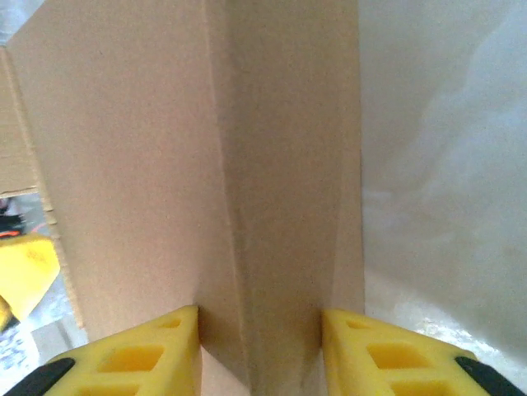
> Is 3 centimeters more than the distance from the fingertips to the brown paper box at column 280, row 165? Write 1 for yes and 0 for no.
0
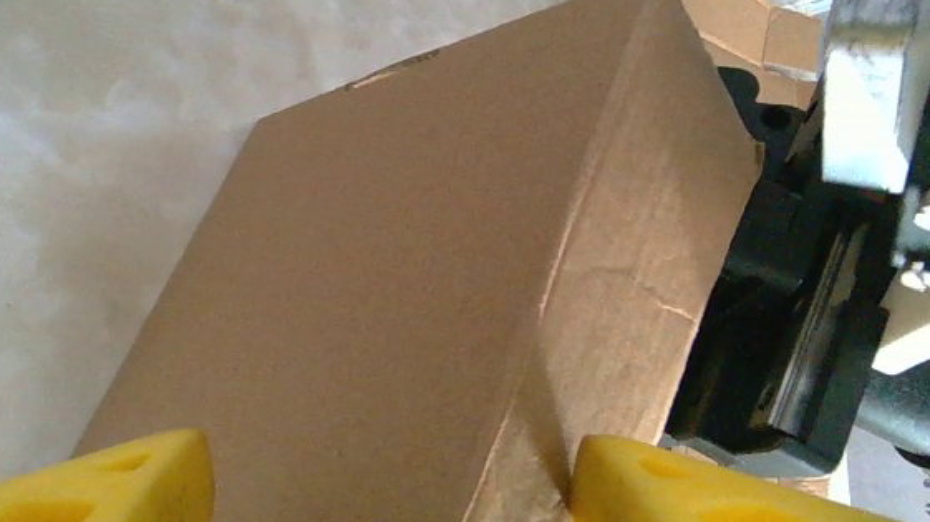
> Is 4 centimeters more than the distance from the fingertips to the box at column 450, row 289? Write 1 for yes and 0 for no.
1
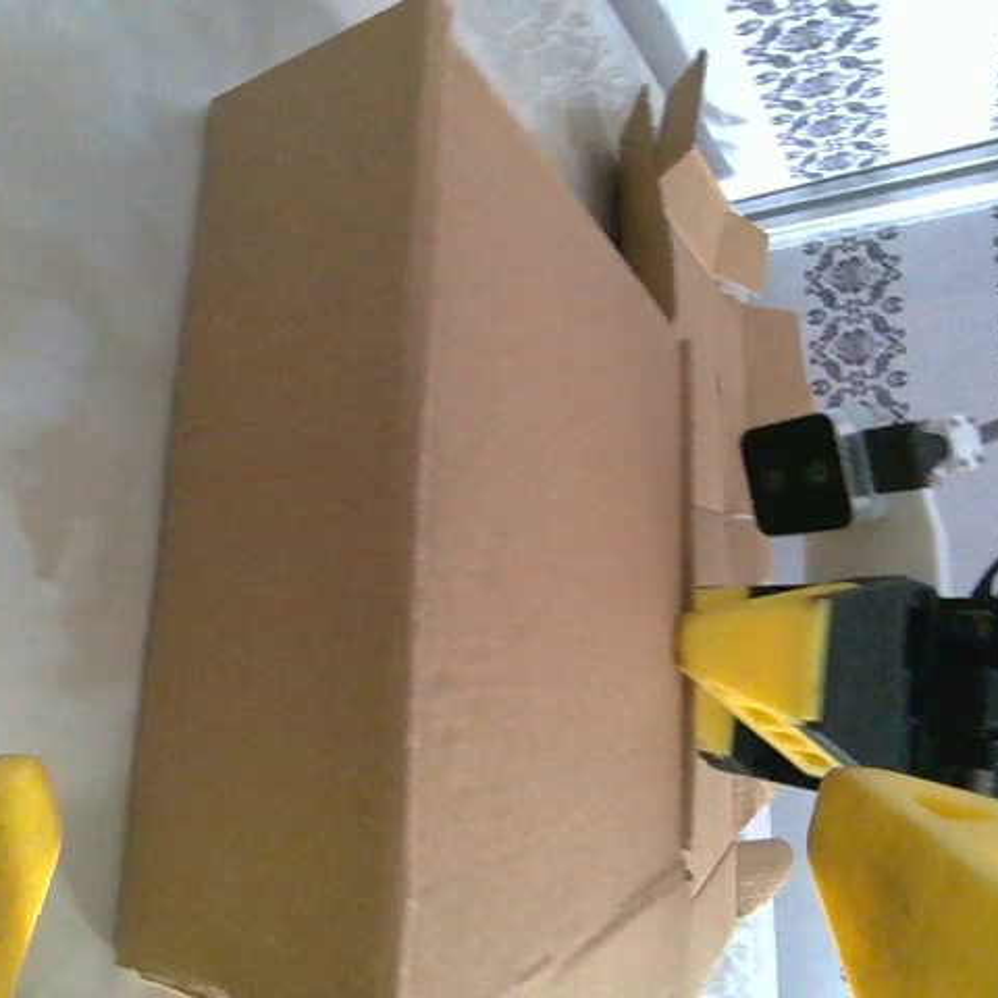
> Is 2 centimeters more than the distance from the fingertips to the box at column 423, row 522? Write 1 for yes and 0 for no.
0
